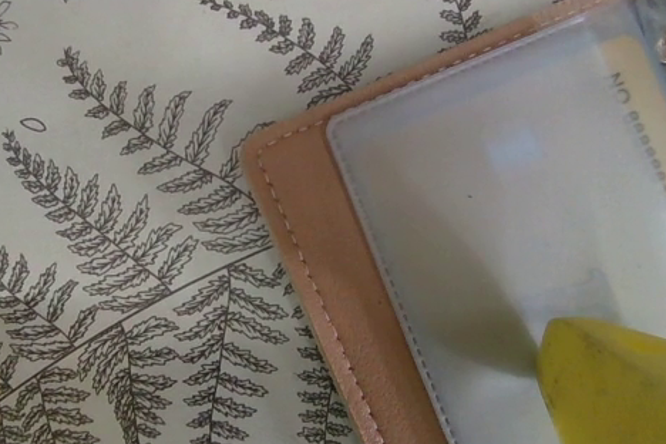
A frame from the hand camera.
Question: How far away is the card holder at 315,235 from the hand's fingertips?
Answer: 23 mm

